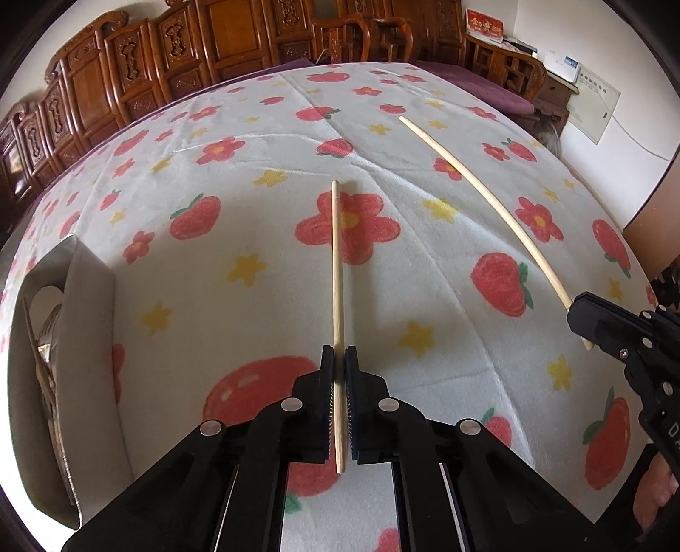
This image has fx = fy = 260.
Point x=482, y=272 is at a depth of 16 cm.
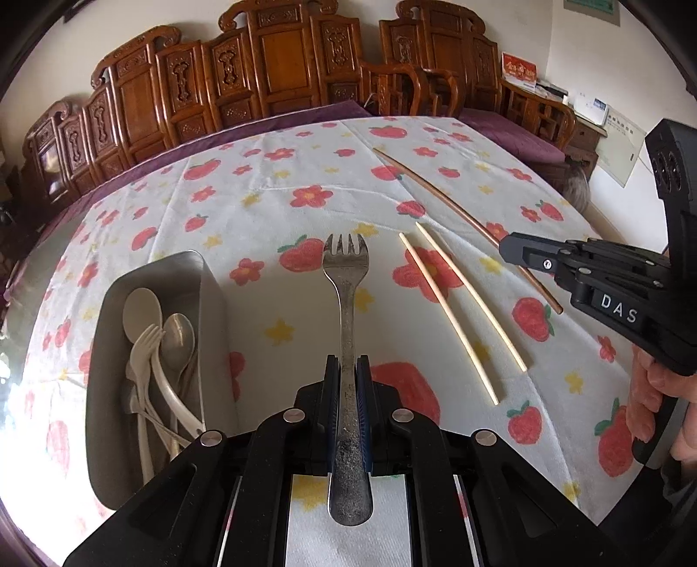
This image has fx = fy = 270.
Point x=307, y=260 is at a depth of 26 cm.
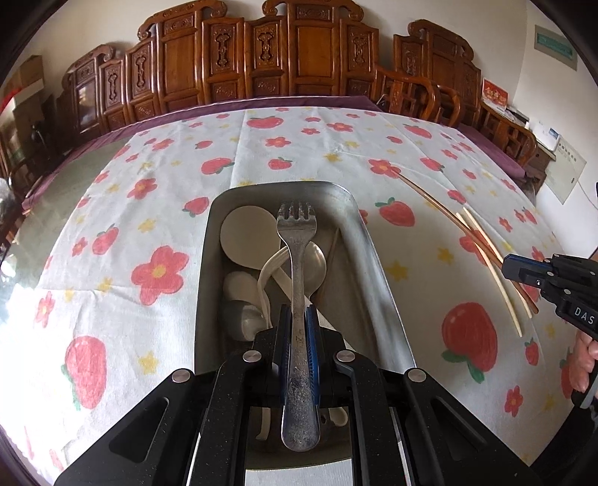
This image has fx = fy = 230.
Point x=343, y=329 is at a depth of 18 cm.
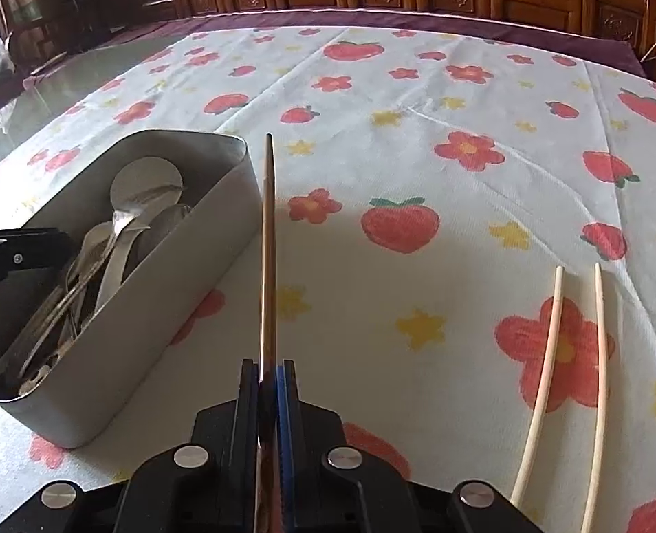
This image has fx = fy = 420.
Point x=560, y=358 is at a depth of 19 cm.
